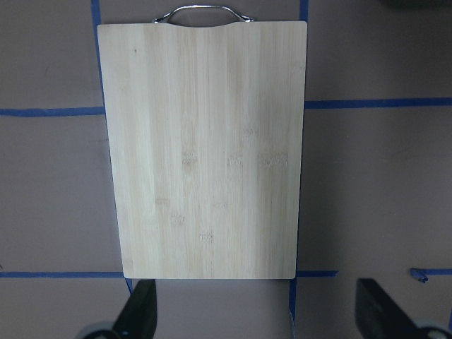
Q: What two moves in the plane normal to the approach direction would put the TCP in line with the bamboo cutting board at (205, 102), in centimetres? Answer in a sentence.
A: To face the bamboo cutting board at (205, 102) head-on, the hand should translate 4.0 cm to the left and 11.4 cm up.
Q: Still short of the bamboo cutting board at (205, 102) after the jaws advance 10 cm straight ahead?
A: Yep
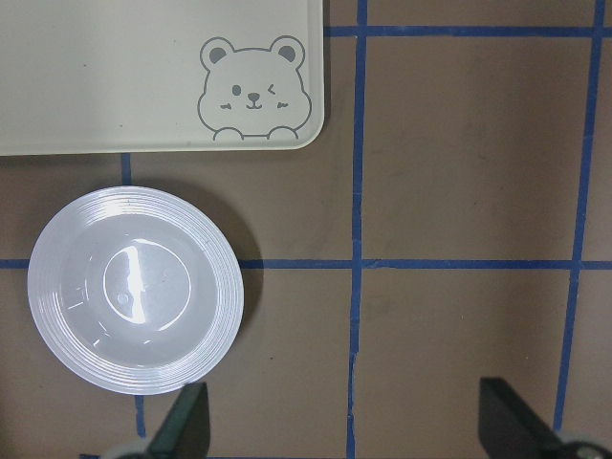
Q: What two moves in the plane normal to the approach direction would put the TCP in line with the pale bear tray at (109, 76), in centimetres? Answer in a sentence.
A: To face the pale bear tray at (109, 76) head-on, the hand should translate 21.4 cm to the left and 18.7 cm up.
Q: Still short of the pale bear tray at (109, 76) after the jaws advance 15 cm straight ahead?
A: Yep
